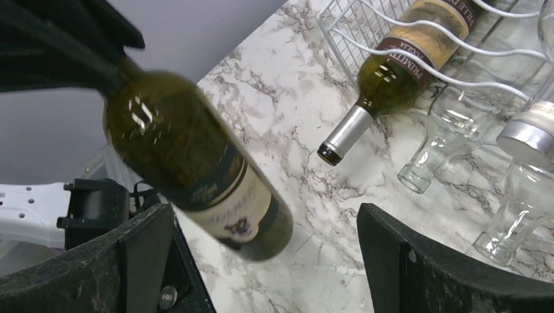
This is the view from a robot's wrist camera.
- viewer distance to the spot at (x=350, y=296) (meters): 0.374
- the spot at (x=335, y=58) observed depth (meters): 0.543
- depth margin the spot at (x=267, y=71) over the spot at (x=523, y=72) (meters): 0.206
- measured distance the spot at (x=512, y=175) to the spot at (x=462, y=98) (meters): 0.121
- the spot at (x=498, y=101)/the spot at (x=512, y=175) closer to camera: spot at (x=512, y=175)
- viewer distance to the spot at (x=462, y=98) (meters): 0.413
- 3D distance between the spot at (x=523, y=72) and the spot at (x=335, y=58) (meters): 0.238
